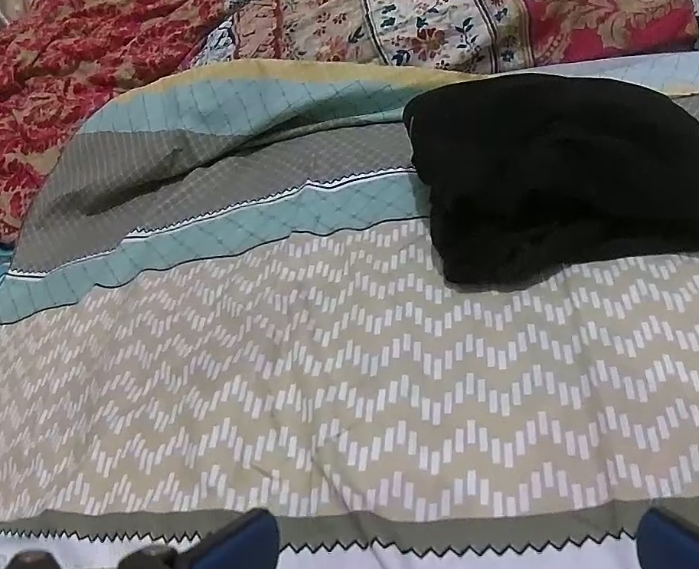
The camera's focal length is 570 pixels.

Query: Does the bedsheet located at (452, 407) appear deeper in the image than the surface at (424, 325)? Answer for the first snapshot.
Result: Nope.
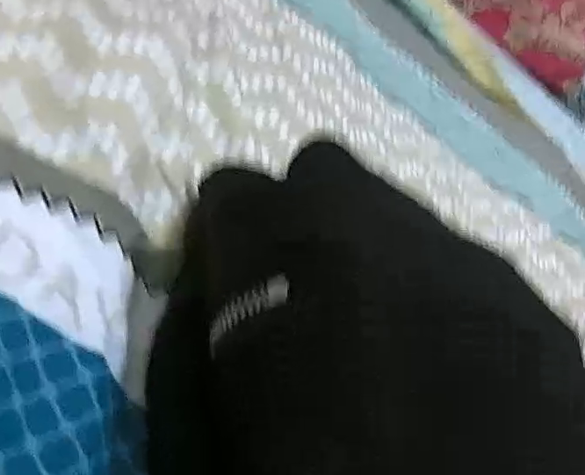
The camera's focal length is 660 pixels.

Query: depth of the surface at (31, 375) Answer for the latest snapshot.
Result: Approximately 150 millimeters.
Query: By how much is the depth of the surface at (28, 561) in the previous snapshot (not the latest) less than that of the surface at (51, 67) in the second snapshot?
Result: 138 millimeters.
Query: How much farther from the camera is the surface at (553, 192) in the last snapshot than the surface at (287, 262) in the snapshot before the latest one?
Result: 100 millimeters.
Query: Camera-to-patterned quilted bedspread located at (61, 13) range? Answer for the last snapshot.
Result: Approximately 240 millimeters.
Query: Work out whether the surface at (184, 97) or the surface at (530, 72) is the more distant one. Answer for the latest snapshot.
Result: The surface at (530, 72).
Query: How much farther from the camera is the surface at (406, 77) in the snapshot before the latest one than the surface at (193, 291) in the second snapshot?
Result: 389 millimeters.
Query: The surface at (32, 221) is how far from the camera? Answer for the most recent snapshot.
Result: Approximately 178 millimeters.
